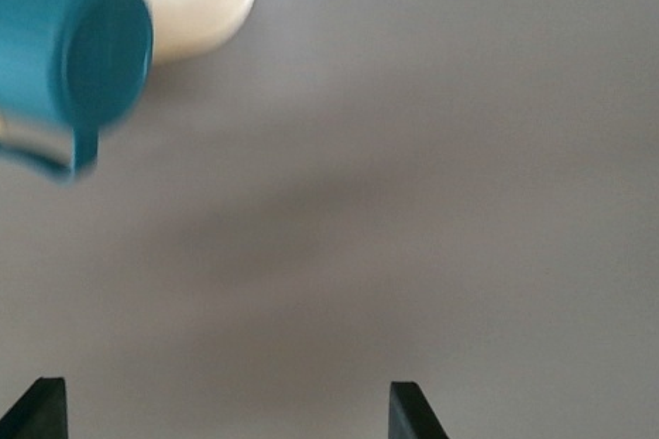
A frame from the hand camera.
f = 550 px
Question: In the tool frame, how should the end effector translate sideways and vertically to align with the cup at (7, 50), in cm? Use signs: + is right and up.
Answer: (-10.1, 11.3)

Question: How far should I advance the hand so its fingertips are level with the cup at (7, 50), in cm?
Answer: 8.0

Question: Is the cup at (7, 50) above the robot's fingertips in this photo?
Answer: yes

